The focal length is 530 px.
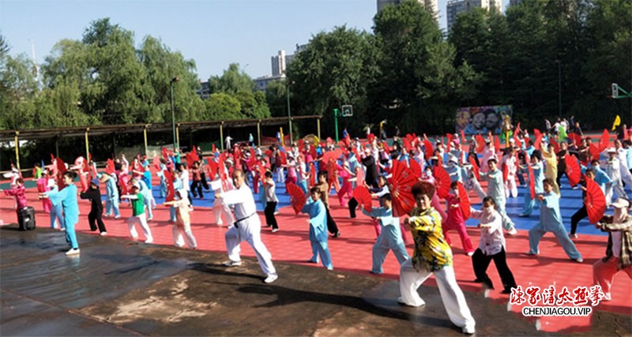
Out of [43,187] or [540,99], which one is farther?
[540,99]

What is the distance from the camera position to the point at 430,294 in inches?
267

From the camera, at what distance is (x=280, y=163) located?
2156 cm

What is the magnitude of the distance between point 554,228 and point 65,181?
8.90 meters

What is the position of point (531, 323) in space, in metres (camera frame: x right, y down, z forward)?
(2.32, 1.67, 5.74)

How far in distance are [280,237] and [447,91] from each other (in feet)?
128

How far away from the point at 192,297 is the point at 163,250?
3078 mm

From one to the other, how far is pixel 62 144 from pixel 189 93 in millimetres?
10624

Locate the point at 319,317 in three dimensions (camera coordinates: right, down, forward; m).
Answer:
(0.04, 1.77, 6.31)

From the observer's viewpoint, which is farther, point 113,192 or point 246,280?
point 113,192

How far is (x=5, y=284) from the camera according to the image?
881 centimetres

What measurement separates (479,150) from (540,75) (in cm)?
3154

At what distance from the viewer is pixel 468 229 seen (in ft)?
36.9

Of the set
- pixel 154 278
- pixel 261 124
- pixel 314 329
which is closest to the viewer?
pixel 314 329

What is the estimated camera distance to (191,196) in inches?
723

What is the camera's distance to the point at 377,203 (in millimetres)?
14945

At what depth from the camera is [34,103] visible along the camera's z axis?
112 feet

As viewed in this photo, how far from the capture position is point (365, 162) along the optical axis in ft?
50.9

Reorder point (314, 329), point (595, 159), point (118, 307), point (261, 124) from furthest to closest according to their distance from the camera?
point (261, 124)
point (595, 159)
point (118, 307)
point (314, 329)

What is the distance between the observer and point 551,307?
621 cm

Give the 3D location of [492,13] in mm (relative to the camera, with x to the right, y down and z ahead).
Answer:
(16981, -14892, 51312)

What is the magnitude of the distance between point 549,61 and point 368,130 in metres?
18.6

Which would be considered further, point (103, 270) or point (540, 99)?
point (540, 99)
